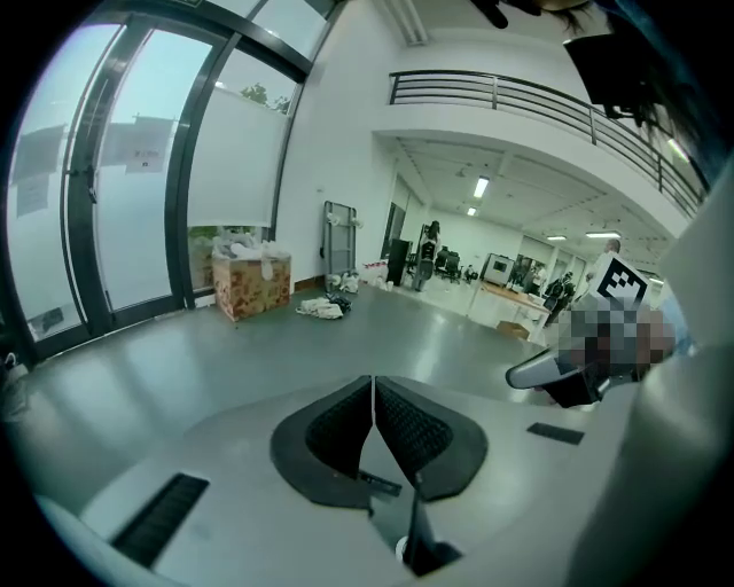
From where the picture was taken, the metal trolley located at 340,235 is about 86.4 in away.
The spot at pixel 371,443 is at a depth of 24.6 in.
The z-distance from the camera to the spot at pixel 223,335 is 40.1 in.
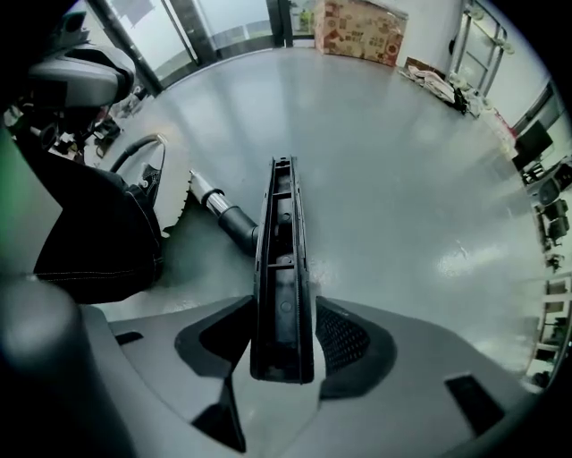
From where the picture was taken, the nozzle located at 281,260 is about 4.5 in away.
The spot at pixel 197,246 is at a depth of 8.2 in.
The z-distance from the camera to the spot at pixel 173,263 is 8.2 in.
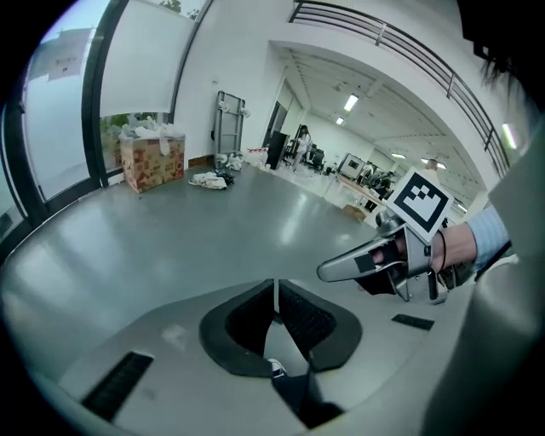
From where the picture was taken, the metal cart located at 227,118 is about 62.5 in away.
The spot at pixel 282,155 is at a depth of 139.6 in.
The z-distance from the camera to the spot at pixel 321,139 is 232.9 in.
